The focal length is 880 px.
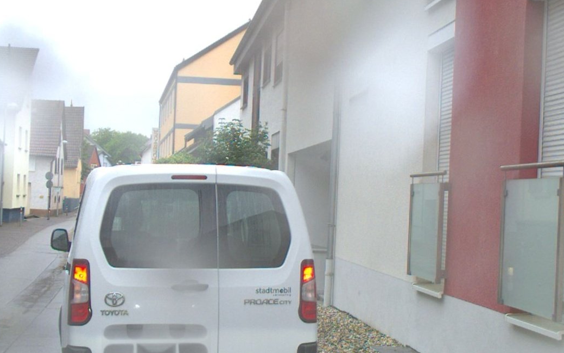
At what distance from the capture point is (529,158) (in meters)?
6.96

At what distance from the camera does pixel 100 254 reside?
18.4ft

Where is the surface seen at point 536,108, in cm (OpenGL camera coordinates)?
(200, 51, -700)

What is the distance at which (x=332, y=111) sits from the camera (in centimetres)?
1480

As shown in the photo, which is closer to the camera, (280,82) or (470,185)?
(470,185)

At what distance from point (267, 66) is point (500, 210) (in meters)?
18.1

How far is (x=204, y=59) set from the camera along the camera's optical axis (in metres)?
54.3

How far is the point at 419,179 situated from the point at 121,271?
4878mm

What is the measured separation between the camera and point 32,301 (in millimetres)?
5435

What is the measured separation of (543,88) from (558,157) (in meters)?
0.56

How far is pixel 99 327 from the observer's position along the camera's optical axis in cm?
558

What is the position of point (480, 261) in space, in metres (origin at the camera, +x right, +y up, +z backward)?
(1.75, -0.72, -7.84)

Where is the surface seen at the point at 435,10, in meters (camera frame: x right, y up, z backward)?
(1.62, 1.67, -9.41)

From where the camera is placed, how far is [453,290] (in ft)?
27.8

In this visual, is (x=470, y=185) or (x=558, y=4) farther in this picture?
(x=470, y=185)

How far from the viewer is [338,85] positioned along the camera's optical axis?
13962mm

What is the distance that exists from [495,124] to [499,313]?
153 centimetres

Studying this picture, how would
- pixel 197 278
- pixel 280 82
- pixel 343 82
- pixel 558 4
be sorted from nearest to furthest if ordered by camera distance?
pixel 197 278
pixel 558 4
pixel 343 82
pixel 280 82

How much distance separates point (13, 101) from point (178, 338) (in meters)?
49.1

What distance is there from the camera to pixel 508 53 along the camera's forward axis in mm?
7397

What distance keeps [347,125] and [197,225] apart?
8176mm

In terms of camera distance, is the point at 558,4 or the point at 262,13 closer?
the point at 558,4

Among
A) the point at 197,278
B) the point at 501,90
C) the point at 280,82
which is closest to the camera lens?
the point at 197,278
